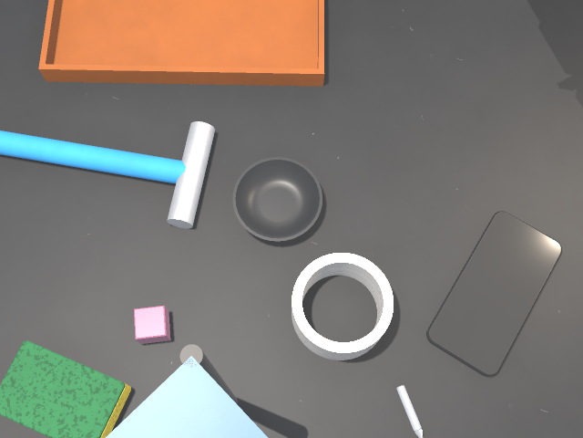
**Question:** Need depth of the bowl located at [277, 199] from the camera. (in mm) Roughly is fine. Leave out the unit.
**Answer:** 743

**Question:** Okay, the spot at [325, 18] versus the phone located at [494, 294]: which one's closer to the camera?
**Answer:** phone located at [494, 294]

**Question:** The phone located at [494, 294] to the hammer located at [91, 158], how far? (in mm) Roughly is fine. Leave out the unit.
**Answer:** 431

**Question:** What's the depth of the hammer located at [91, 158] in this frame? (in mm) Roughly is fine. Leave out the unit.
**Answer:** 734

**Question:** I need to know which is nearer the camera, the spot at [79, 377] or the spot at [286, 73].
**Answer:** spot at [79, 377]

**Question:** dist the spot at [325, 18] to the bowl located at [277, 199]? (in mm) Roughly is fine. Leave out the unit.
**Answer:** 230

**Question:** Checking: how far is the spot at [286, 73] from the spot at [121, 219]? (in mm) Roughly is fine. Leave out the unit.
**Answer:** 234

